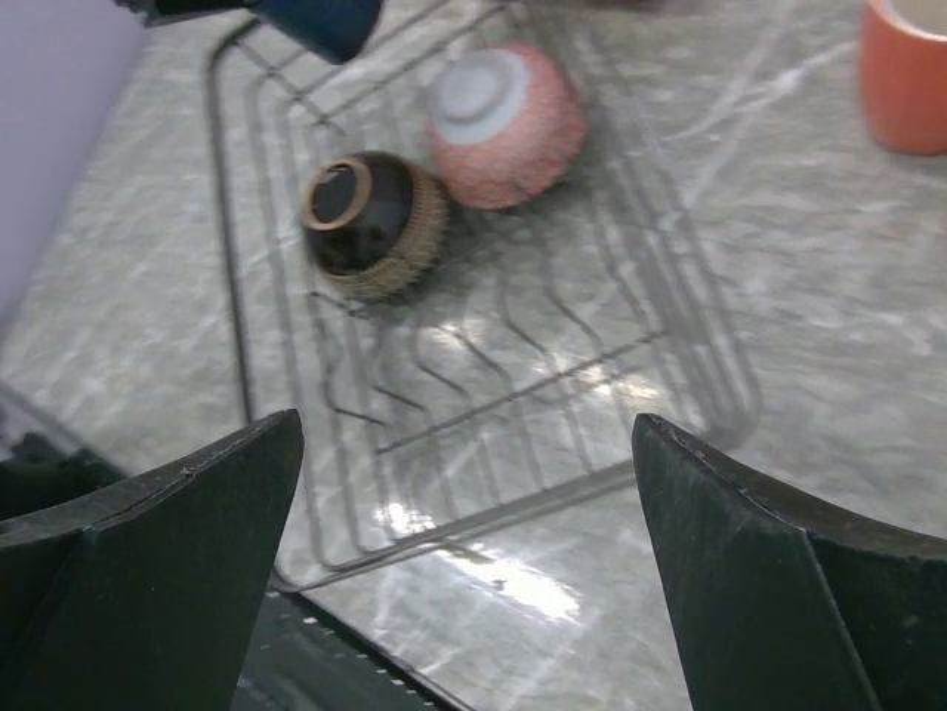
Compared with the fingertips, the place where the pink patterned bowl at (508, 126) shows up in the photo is higher.
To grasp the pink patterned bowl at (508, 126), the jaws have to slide right.
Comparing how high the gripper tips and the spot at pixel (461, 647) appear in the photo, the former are higher.
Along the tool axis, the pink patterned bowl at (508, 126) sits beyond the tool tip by 10.1 in.
